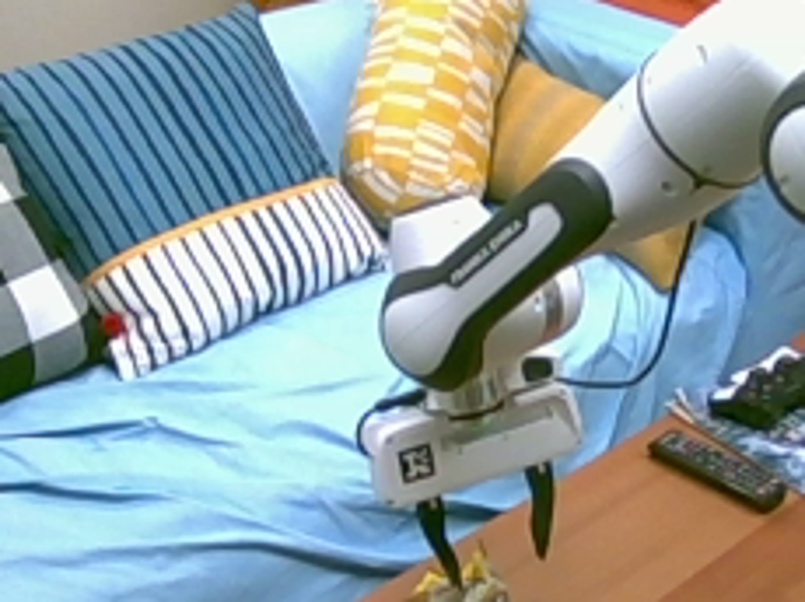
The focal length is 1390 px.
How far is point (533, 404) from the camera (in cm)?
126.1
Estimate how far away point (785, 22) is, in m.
0.875
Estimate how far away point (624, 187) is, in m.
0.954
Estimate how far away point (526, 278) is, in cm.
99.8
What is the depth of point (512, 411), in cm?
125.6
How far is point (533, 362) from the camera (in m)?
1.234
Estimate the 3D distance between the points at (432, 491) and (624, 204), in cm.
38.3
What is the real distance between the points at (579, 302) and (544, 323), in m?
0.044
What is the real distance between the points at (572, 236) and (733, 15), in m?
0.183
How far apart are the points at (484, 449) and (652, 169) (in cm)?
38.3
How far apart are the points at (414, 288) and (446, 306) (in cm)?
3.3
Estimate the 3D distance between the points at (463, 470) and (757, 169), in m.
0.429
